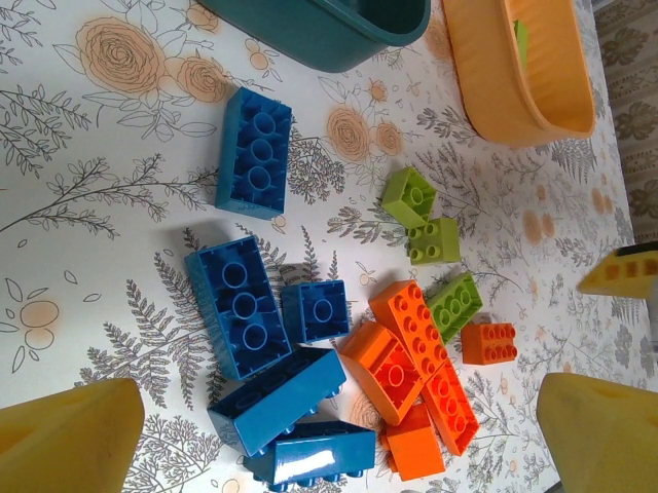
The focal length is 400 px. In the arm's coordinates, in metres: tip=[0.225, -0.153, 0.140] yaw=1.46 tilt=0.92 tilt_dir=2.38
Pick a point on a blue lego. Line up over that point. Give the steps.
Blue lego: pixel (231, 287)
Where the gripper would land: (174, 369)
Error right in the image ≈ 0.018 m
Error up in the image ≈ 0.038 m
Image right, in the arm's axes = (cos(yaw), sin(yaw)) = (cos(1.46), sin(1.46)) = (0.111, 0.994)
Image up, in the arm's axes = (-sin(yaw), cos(yaw)) = (-0.994, 0.111)
Move = error right × image right + error up × image up = 0.018 × (0.111, 0.994) + 0.038 × (-0.994, 0.111) = (-0.036, 0.022) m
New position = tip + move = (0.225, -0.153) + (-0.036, 0.022) = (0.189, -0.131) m
Length of the move = √((-0.036)² + 0.022²) = 0.042 m
Lined up before the move (within 0.02 m)? 0.042 ≥ 0.02, so no
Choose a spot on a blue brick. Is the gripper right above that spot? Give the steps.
Blue brick: pixel (263, 410)
Where the gripper would land: (174, 369)
Error right in the image ≈ 0.032 m
Error up in the image ≈ -0.019 m
Image right, in the arm's axes = (cos(yaw), sin(yaw)) = (cos(1.46), sin(1.46)) = (0.111, 0.994)
Image up, in the arm's axes = (-sin(yaw), cos(yaw)) = (-0.994, 0.111)
Move = error right × image right + error up × image up = 0.032 × (0.111, 0.994) + (-0.019) × (-0.994, 0.111) = (0.022, 0.030) m
New position = tip + move = (0.225, -0.153) + (0.022, 0.030) = (0.247, -0.123) m
Length of the move = √(0.022² + 0.030²) = 0.037 m
Lined up (within 0.02 m)? 0.037 ≥ 0.02, so no
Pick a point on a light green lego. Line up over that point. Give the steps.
Light green lego: pixel (409, 195)
Where the gripper would land: (174, 369)
Error right in the image ≈ 0.148 m
Error up in the image ≈ 0.112 m
Image right, in the arm's axes = (cos(yaw), sin(yaw)) = (cos(1.46), sin(1.46)) = (0.111, 0.994)
Image up, in the arm's axes = (-sin(yaw), cos(yaw)) = (-0.994, 0.111)
Move = error right × image right + error up × image up = 0.148 × (0.111, 0.994) + 0.112 × (-0.994, 0.111) = (-0.095, 0.160) m
New position = tip + move = (0.225, -0.153) + (-0.095, 0.160) = (0.130, 0.007) m
Length of the move = √((-0.095)² + 0.160²) = 0.186 m
Lined up before the move (within 0.02 m)? 0.186 ≥ 0.02, so no
